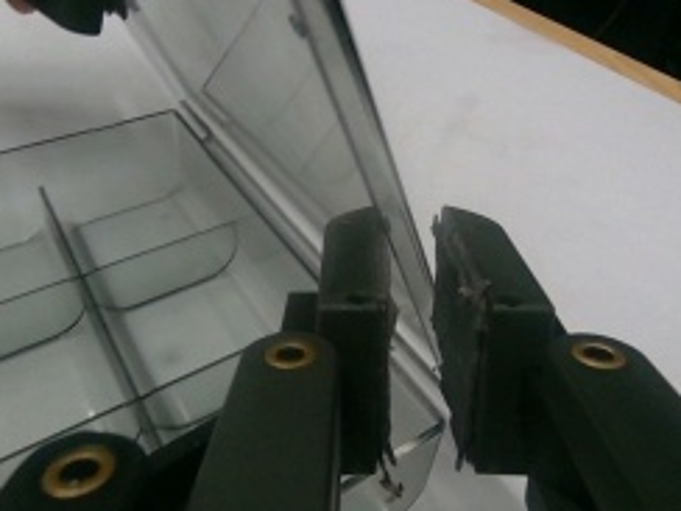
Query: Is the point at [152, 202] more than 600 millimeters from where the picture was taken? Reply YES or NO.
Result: NO.
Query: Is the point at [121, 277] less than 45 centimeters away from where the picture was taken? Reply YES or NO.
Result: YES.
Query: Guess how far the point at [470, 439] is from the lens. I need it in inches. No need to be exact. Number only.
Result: 3
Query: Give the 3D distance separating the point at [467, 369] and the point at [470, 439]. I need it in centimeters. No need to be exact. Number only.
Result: 1
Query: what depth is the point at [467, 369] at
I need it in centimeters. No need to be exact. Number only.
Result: 8
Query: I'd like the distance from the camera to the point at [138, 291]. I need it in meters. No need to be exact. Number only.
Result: 0.23
